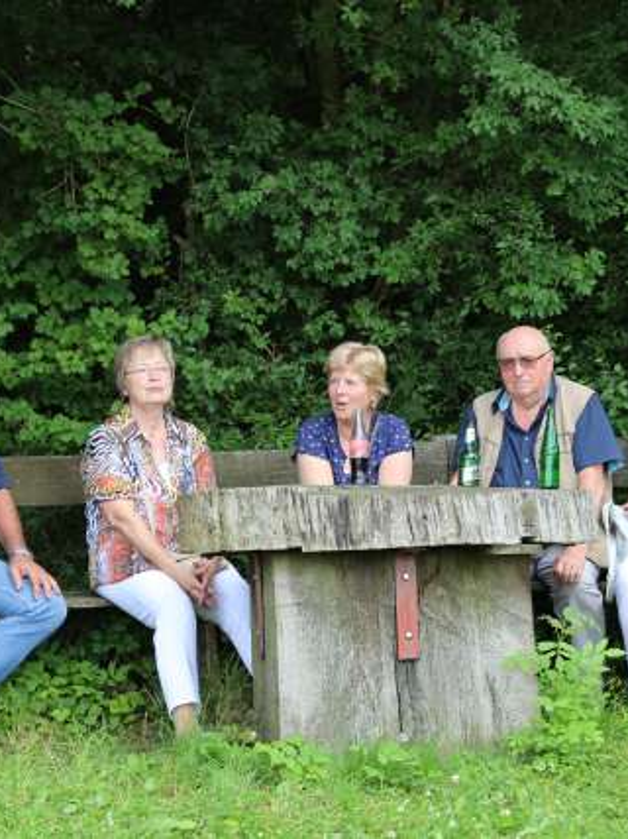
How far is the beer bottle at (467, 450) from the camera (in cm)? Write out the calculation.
Opposite edges: (470, 422), (470, 486)
Physical size ≈ 24.5 cm
Size in the image = 486 - 422 = 64 px
Focal length ≈ 1520 px
Distance from the camera = focal length * physical size / size in the image = 1520 * 24.5 / 64 = 581.9 cm
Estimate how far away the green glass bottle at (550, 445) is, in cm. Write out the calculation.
Opposite edges: (550, 403), (548, 489)
Physical size ≈ 32.0 cm
Size in the image = sqrt((550 - 548)^2 + (489 - 403)^2) = 86 px
Distance from the camera = focal length * physical size / size in the image = 1520 * 32.0 / 86 = 565.6 cm
